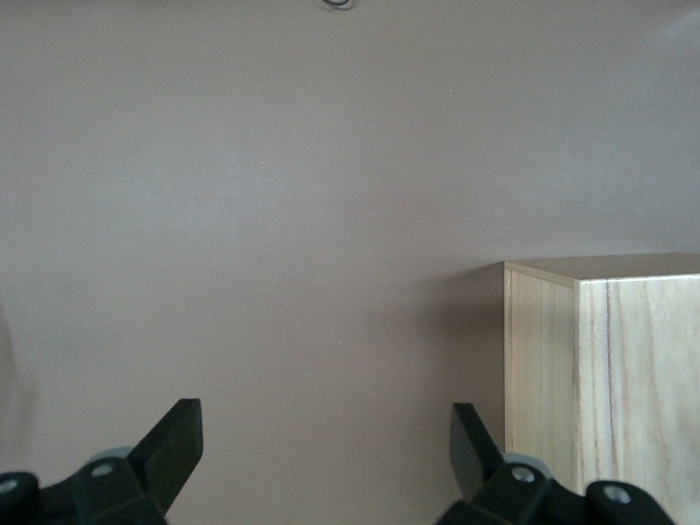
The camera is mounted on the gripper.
Laterally, the wooden box near x=613, y=362 lies away from the gripper tips by twenty-seven centimetres to the right.
The fingertips would come level with the wooden box near x=613, y=362 after a forward move of twenty-six centimetres.
